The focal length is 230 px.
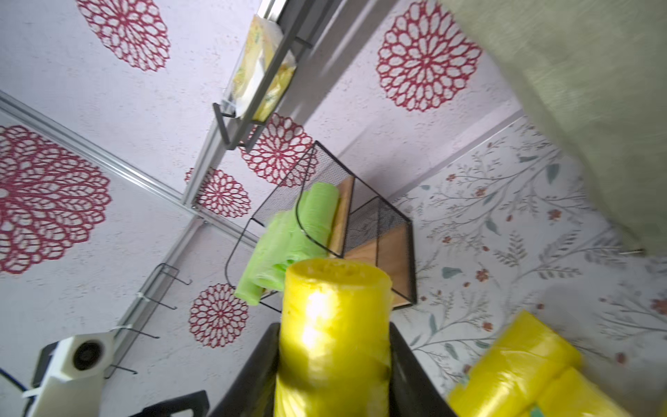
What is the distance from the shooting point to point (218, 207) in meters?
0.802

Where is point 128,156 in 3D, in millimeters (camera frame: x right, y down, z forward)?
(-604, -134, 694)

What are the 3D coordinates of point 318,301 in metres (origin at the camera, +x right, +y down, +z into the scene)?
(-0.004, 0.026, 0.068)

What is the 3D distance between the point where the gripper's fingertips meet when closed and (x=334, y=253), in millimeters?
230

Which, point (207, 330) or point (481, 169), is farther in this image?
point (207, 330)

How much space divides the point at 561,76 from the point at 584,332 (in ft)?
0.724

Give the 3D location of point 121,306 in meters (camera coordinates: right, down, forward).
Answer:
(-0.534, 0.244, 0.593)

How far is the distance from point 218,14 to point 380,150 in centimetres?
40.0

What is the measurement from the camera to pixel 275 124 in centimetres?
55.1

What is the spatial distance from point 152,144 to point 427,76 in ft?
2.341

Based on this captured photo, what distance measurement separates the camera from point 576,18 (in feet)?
0.439

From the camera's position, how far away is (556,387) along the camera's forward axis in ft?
0.620

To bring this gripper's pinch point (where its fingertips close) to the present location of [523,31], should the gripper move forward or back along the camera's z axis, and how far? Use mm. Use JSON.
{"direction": "forward", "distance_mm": 50}

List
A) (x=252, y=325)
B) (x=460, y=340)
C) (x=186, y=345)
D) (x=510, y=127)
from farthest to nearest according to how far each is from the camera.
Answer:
(x=252, y=325)
(x=186, y=345)
(x=510, y=127)
(x=460, y=340)

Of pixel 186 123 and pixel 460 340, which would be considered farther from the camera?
pixel 186 123

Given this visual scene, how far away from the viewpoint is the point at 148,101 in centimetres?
55.8

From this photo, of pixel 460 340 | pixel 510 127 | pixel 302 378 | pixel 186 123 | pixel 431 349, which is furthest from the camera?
pixel 186 123

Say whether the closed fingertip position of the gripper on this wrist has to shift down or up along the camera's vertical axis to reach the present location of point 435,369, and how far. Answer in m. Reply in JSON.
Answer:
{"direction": "down", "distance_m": 0.154}

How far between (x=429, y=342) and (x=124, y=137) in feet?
2.811

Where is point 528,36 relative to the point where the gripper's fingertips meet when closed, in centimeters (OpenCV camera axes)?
(12.4, -14.9, 5.1)

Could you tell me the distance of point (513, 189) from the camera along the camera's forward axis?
0.347 m

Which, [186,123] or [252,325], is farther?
[252,325]

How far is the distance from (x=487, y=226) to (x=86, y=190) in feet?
3.177

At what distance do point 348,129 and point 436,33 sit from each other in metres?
0.225

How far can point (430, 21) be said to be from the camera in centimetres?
38.1

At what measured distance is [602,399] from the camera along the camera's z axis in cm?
16.5

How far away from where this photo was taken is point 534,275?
0.274 m
